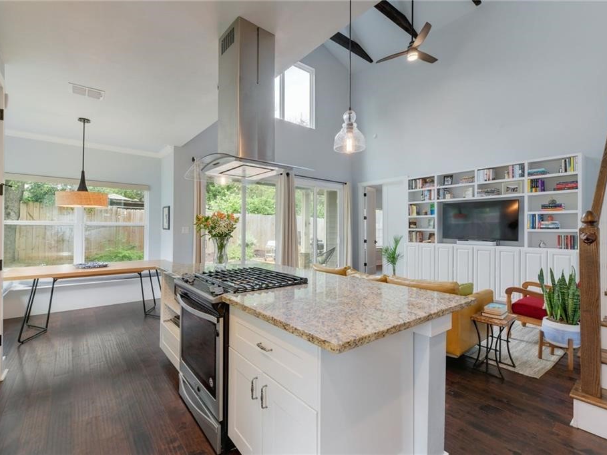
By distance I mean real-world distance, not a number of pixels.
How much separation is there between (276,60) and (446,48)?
4567mm

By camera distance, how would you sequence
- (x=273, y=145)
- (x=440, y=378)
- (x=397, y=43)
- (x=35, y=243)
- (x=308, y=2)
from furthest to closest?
(x=397, y=43), (x=35, y=243), (x=273, y=145), (x=308, y=2), (x=440, y=378)

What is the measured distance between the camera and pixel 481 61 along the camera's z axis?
525 cm

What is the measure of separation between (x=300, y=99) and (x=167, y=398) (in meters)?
6.15

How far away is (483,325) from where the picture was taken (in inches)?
113

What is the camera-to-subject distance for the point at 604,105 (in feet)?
13.6

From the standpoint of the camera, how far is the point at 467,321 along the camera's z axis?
2623 millimetres

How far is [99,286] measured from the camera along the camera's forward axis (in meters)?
4.74

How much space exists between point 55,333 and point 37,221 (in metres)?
1.97

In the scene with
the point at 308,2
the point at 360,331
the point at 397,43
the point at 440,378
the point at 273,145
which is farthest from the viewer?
the point at 397,43

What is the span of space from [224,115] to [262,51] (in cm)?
56

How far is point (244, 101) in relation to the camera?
7.39ft

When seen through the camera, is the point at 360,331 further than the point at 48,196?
No

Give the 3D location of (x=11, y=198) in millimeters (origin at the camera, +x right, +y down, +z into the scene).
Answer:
(-4264, -424, 4347)

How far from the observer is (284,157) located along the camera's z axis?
626cm

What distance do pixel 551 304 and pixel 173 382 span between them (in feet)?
10.7

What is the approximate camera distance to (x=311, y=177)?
6.65 meters

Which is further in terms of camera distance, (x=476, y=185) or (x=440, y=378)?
(x=476, y=185)

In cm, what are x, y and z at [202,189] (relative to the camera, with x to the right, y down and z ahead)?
(-171, -64, 504)

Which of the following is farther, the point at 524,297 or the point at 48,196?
the point at 48,196

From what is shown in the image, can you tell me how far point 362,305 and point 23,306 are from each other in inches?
198

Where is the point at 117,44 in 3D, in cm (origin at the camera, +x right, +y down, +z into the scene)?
(-142, -140, 227)

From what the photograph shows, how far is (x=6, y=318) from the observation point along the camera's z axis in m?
4.04
